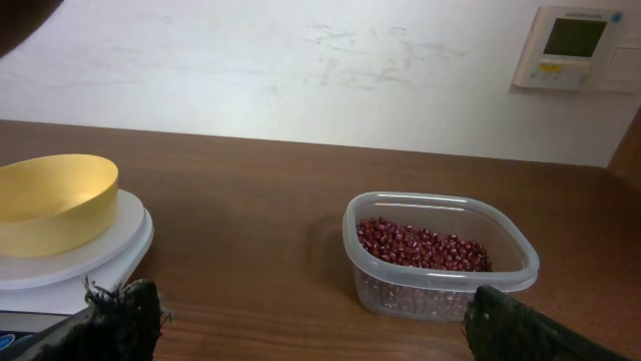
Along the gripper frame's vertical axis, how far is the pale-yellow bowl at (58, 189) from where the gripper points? 7.5 centimeters down
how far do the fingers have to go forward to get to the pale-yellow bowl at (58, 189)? 22.3 centimeters
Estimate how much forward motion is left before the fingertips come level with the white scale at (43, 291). 12.8 centimeters
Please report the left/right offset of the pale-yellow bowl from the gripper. 26.8 centimeters left
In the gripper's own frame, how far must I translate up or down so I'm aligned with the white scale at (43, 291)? 12.1 centimeters down
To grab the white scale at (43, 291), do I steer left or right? Left
